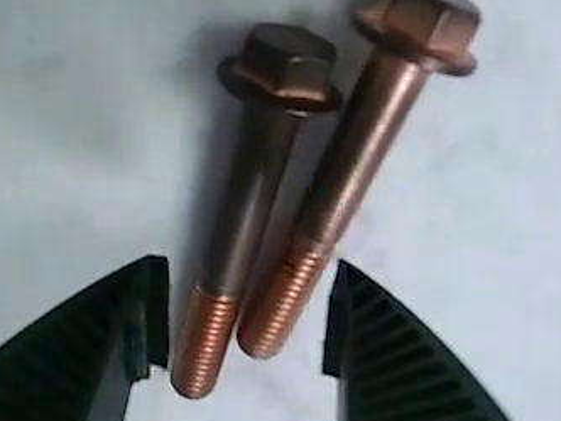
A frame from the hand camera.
I'd like the distance from the camera to point column 423, row 147. (in cm) A rough figure will do.
Answer:
14
From where this photo was taken, how far away is point column 340, row 230, in cm? A rough figure will do.
Answer:
13
is the camera less than 20 cm away from point column 63, row 333
Yes or no?
Answer:
Yes.
From this vantage point, how far off is point column 440, row 374, in cm? A rough figure will do.
Answer:
11
Report the depth value at point column 443, row 377. (in cm) A rough figure will do.
Answer:
11
Taking depth into account, what's the distance between point column 443, row 377 and point column 102, row 137, in cm? A rough figure will do.
Answer:
7
What's the distance to point column 102, row 137 from the camera position, in cm? A rough figure will do.
Answer:
13
